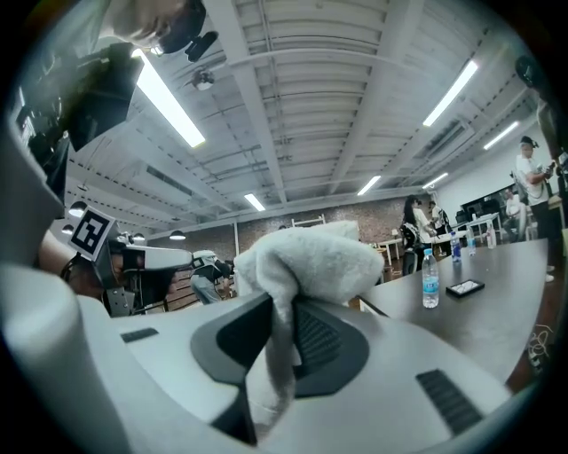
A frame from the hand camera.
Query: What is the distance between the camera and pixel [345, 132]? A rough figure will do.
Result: 87 in
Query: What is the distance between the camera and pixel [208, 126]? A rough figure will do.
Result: 65 in
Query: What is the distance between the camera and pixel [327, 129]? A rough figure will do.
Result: 84 in
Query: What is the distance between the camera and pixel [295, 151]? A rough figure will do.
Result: 104 in
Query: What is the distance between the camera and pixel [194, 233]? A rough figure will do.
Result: 200 in
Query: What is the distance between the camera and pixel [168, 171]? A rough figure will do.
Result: 78 in
